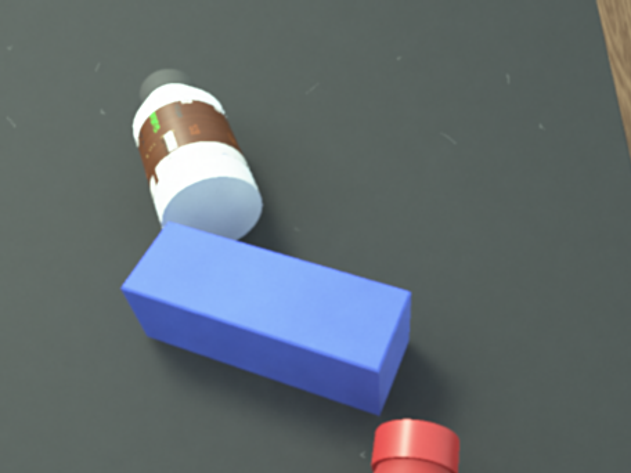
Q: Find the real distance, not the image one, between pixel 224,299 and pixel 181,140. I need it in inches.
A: Around 3.4 in.
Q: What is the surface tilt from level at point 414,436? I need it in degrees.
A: Around 4 degrees.
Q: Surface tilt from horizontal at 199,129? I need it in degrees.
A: Around 18 degrees.
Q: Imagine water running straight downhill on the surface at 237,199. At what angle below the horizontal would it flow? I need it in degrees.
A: Around 90 degrees.
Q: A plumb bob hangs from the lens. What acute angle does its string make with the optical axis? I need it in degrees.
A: Around 40 degrees.
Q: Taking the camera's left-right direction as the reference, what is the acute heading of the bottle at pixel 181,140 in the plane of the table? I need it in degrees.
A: Around 70 degrees.
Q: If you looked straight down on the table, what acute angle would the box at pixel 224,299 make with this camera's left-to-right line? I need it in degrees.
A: Around 23 degrees.
